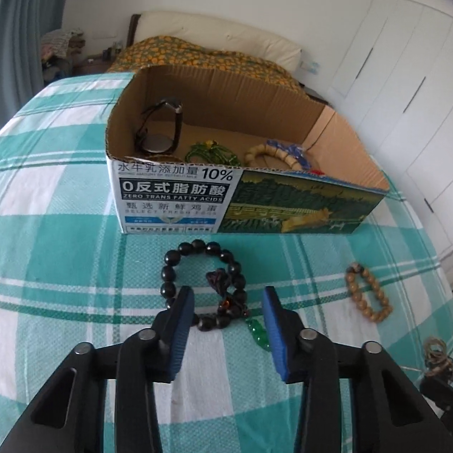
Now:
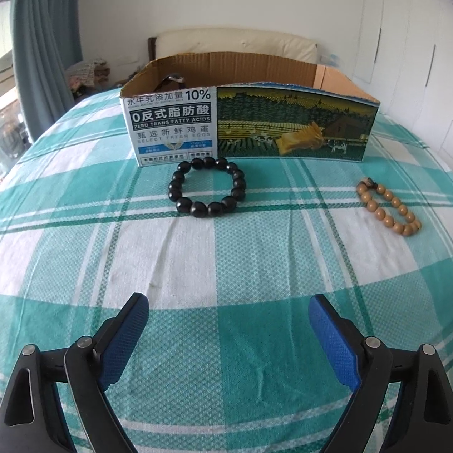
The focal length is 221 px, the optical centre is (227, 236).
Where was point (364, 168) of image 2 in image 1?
[352, 243]
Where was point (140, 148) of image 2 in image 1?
[127, 217]
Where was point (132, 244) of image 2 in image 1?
hidden
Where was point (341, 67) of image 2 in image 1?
[321, 76]
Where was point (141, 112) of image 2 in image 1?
[135, 181]
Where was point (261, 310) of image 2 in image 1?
[267, 411]
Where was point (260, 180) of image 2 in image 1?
[262, 270]
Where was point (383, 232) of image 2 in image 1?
[361, 323]
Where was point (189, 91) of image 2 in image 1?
[207, 169]
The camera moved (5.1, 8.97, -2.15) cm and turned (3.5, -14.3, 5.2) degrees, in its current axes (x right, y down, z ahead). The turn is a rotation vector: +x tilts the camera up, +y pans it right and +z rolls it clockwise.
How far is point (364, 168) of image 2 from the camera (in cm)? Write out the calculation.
Same point in image 1: (352, 243)
Lens distortion: too large to triangulate
Depth ≈ 22.6 cm
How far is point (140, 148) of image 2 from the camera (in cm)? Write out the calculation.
Same point in image 1: (127, 217)
Lens distortion: too large to triangulate
Depth ≈ 19.9 cm
